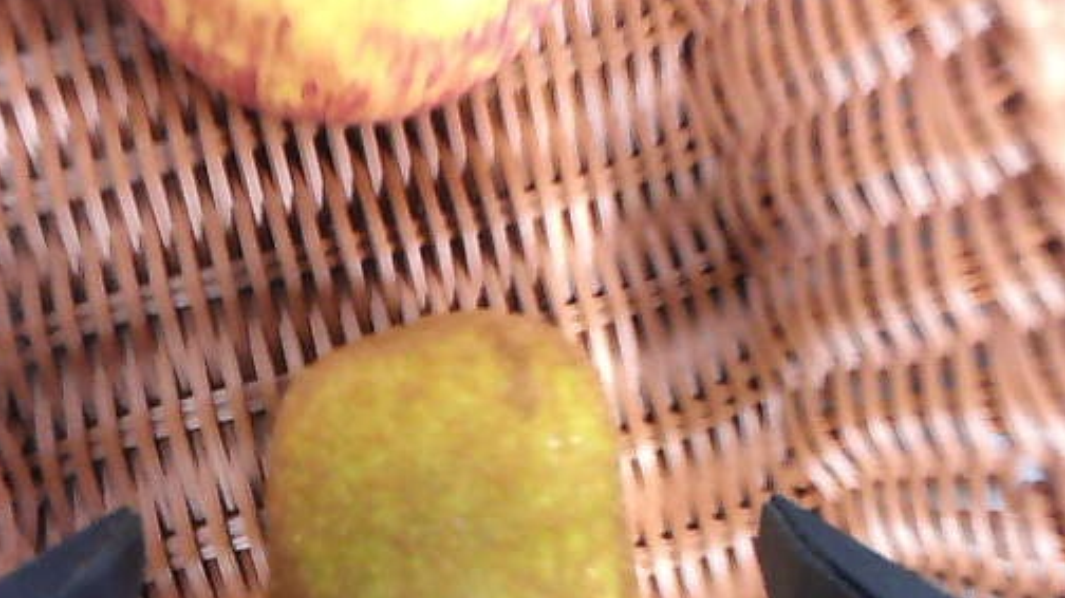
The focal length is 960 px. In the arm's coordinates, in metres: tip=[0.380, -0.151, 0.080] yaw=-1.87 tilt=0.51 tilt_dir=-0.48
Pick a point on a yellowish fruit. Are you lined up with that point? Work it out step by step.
Yellowish fruit: at (453, 563)
Spot straight below the gripper: (463, 529)
Gap right in the image ≈ -0.002 m
Gap up in the image ≈ -0.004 m
Image right, in the arm's axes = (cos(yaw), sin(yaw)) = (cos(-1.87), sin(-1.87)) = (-0.295, -0.956)
Image up, in the arm's axes = (-sin(yaw), cos(yaw)) = (0.956, -0.295)
Move = gap right × image right + gap up × image up = -0.002 × (-0.295, -0.956) + (-0.004) × (0.956, -0.295) = (-0.003, 0.003) m
Goal = tip + move = (0.380, -0.151) + (-0.003, 0.003) = (0.377, -0.148) m
Length of the move = √((-0.003)² + 0.003²) = 0.004 m
Lined up (within 0.02 m)? 0.004 < 0.02, so yes
